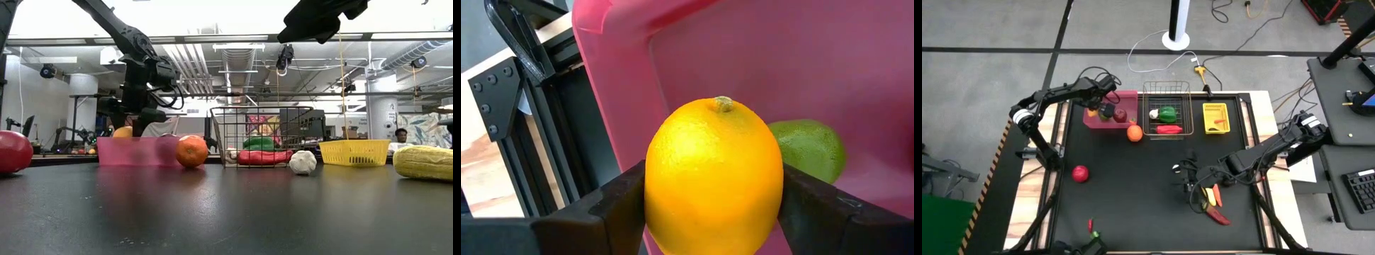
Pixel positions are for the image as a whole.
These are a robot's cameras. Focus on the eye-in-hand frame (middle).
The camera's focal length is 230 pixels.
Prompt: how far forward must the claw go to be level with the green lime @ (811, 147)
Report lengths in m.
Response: 0.011 m

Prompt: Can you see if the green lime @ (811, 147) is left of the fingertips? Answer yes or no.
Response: no

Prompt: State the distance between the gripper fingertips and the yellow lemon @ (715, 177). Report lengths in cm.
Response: 3.7 cm

